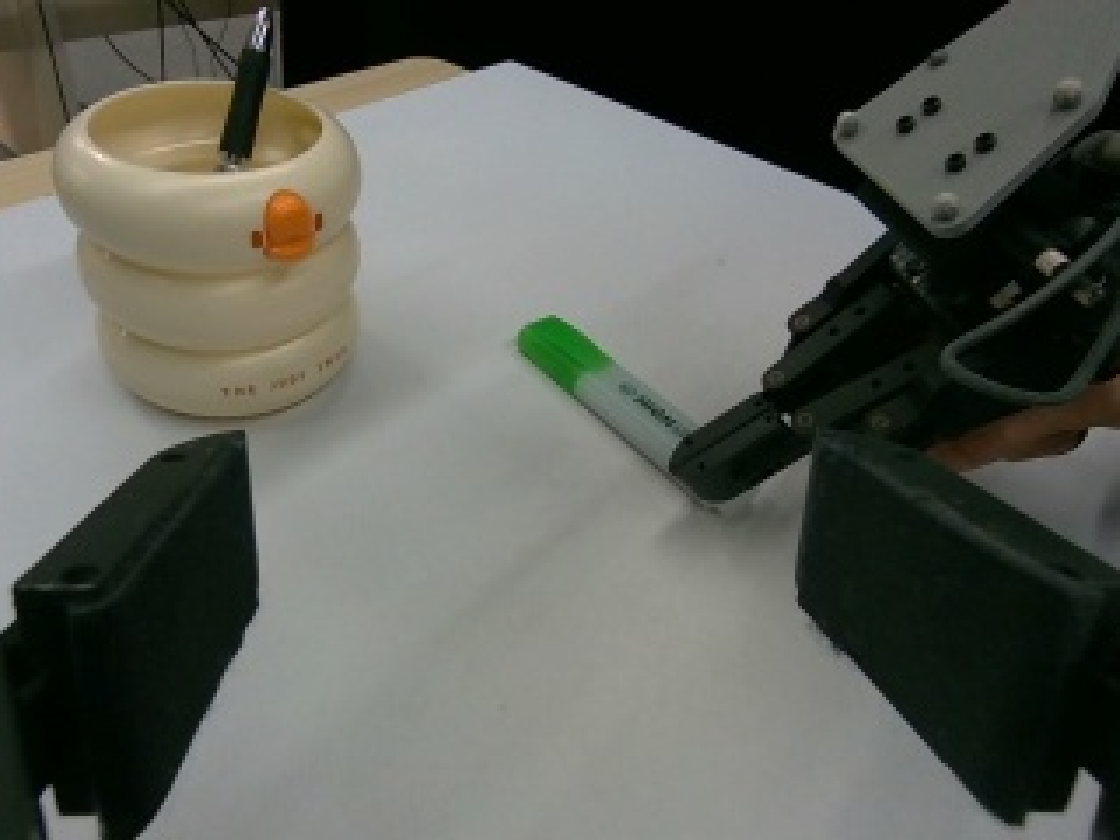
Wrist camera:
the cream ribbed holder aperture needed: 9.5 cm.
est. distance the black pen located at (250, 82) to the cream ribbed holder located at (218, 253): 7.0 cm.
